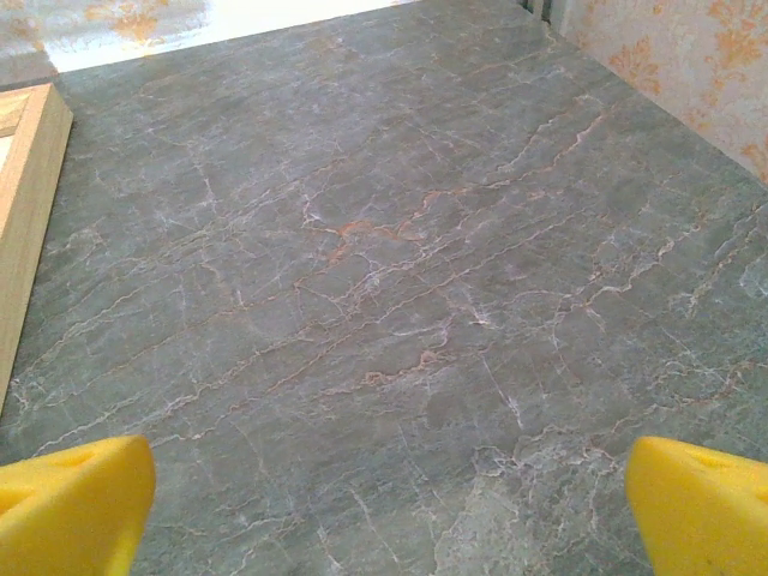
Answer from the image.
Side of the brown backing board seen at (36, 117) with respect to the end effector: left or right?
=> Left
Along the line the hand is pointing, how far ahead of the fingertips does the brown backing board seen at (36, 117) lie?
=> Approx. 22.1 cm
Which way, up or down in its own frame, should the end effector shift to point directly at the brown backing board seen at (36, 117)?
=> Up
